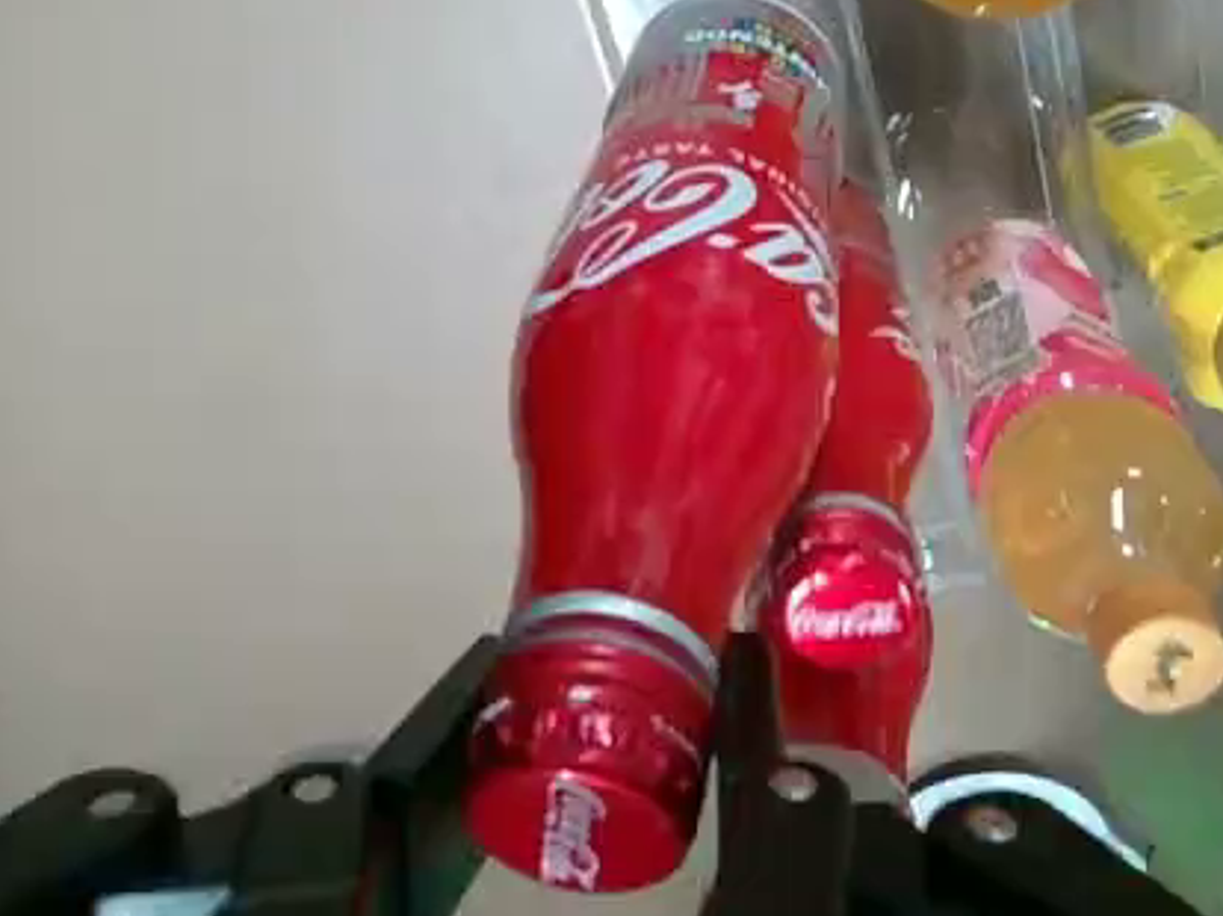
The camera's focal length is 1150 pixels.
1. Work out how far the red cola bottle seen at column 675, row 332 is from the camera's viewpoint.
Close to 6.3 in.
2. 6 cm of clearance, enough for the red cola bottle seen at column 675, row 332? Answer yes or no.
yes
